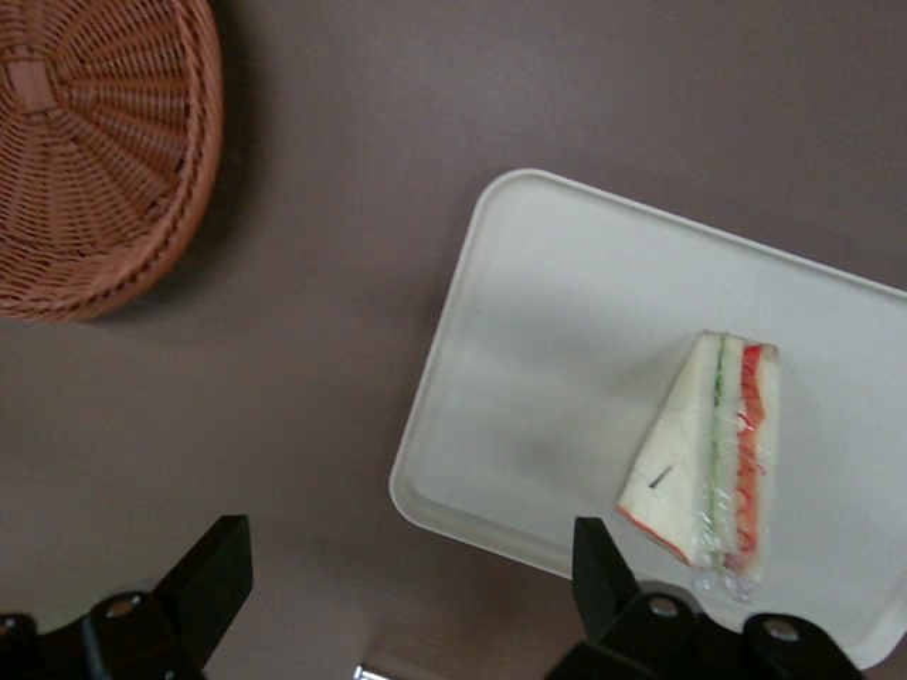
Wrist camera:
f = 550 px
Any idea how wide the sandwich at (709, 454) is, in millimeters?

77 millimeters

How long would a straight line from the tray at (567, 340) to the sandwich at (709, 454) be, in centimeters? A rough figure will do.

11 centimeters

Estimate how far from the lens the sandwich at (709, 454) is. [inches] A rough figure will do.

12 inches

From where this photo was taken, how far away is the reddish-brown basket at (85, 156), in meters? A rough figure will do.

0.36 meters

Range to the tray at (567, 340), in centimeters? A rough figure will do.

37 centimeters

